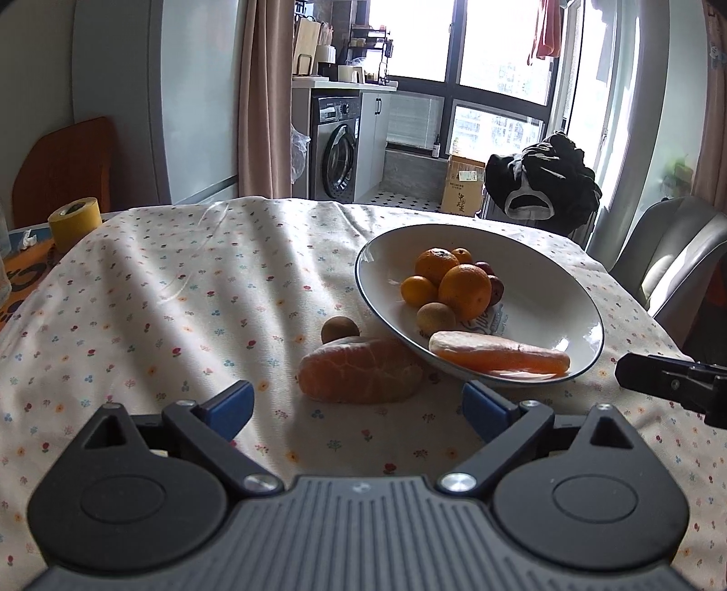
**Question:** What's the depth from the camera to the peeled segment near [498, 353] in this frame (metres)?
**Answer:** 0.179 metres.

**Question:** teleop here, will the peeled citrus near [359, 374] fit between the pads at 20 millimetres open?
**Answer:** No.

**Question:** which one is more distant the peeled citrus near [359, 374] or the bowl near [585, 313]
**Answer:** The bowl.

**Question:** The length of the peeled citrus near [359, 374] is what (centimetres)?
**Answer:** 7.5 centimetres.

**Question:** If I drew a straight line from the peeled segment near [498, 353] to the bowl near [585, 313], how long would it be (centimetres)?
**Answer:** 12.9 centimetres.

